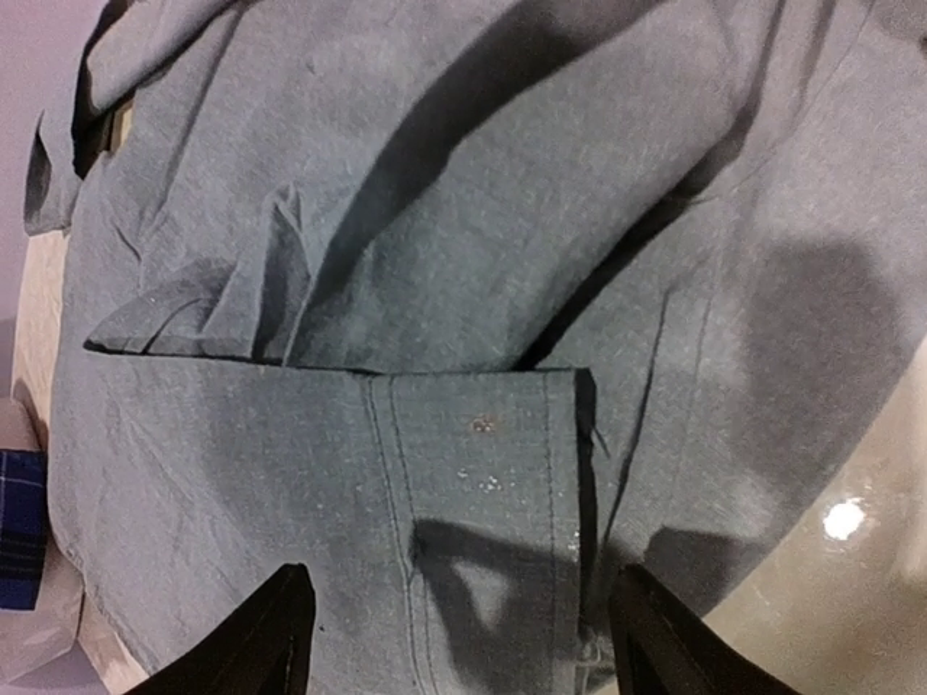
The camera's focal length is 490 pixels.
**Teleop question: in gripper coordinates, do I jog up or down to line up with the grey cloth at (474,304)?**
Up.

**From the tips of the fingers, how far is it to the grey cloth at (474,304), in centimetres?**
Approximately 6.3 centimetres.

